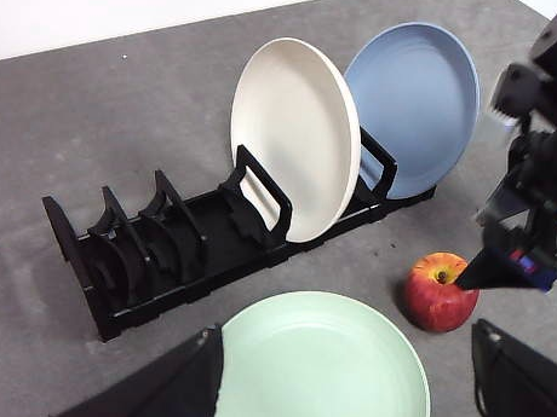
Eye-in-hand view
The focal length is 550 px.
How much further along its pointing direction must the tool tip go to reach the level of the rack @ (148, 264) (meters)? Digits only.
0.324

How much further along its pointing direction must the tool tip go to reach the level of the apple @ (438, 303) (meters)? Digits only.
0.347

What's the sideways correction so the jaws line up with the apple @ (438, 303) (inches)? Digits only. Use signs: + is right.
+3.3

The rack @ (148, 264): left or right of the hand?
left

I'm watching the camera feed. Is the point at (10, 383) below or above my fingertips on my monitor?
below

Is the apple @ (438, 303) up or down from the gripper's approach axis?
down

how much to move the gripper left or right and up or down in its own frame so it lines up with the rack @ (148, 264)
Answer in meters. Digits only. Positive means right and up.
(-0.175, -0.125)

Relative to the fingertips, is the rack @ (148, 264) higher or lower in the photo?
higher

